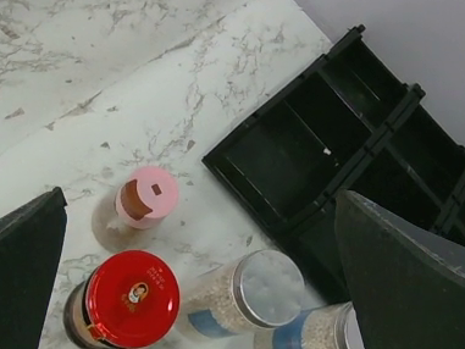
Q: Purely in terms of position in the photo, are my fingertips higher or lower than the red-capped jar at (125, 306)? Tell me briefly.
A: In the photo, the fingertips appear higher than the red-capped jar at (125, 306).
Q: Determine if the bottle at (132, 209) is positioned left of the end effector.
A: yep
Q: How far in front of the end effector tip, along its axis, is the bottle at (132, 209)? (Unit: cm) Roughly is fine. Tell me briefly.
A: Measured along the approach axis, the fingertips are short of the bottle at (132, 209) by 13cm.
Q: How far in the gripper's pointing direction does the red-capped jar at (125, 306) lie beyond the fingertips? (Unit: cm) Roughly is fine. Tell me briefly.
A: Along the tool axis, the red-capped jar at (125, 306) sits beyond the tool tip by 4cm.
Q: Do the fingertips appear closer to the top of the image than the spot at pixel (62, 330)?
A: Yep.
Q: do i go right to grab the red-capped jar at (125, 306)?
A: nope
